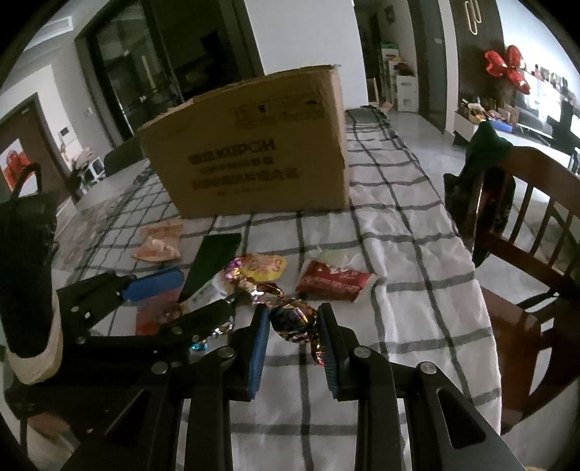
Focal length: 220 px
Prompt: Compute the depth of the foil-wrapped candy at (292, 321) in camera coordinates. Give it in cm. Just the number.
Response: 10.7

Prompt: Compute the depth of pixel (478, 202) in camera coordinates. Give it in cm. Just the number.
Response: 24.8

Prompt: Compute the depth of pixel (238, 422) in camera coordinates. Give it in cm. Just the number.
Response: 11.3

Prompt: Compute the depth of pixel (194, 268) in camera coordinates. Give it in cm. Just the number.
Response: 22.1

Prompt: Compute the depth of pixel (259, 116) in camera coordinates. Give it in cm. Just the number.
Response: 17.7

